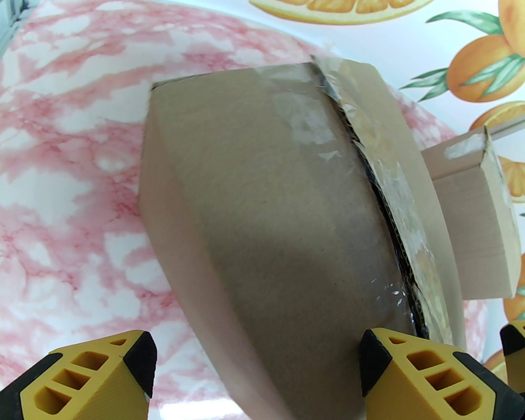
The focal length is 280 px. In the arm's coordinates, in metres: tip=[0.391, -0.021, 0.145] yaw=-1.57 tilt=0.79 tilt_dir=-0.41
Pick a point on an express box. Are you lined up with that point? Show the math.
Express box: pixel (263, 204)
Where the gripper would land if it went straight down: (240, 339)
Offset right in the picture ≈ -0.001 m
Offset up in the picture ≈ 0.044 m
Picture right, in the arm's axes = (cos(yaw), sin(yaw)) = (cos(-1.57), sin(-1.57)) = (0.001, -1.000)
Picture up, in the arm's axes = (-sin(yaw), cos(yaw)) = (1.000, 0.001)
Move = offset right × picture right + offset up × picture up = -0.001 × (0.001, -1.000) + 0.044 × (1.000, 0.001) = (0.044, 0.001) m
Target = tip + move = (0.391, -0.021) + (0.044, 0.001) = (0.435, -0.020) m
Length of the move = √(0.044² + 0.001²) = 0.044 m
Lined up (within 0.02 m)? 0.044 ≥ 0.02, so no
